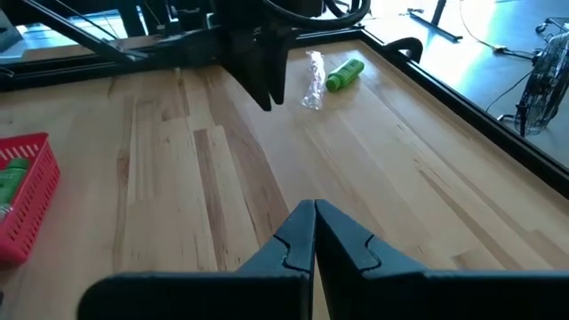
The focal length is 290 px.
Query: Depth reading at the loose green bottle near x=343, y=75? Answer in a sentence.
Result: The loose green bottle near x=343, y=75 is at a depth of 19.9 in.
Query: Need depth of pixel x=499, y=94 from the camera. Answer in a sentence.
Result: The scene depth at pixel x=499, y=94 is 82.5 in.
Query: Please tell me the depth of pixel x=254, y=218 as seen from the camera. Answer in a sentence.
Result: Pixel x=254, y=218 lies at roughly 12.7 in from the camera.
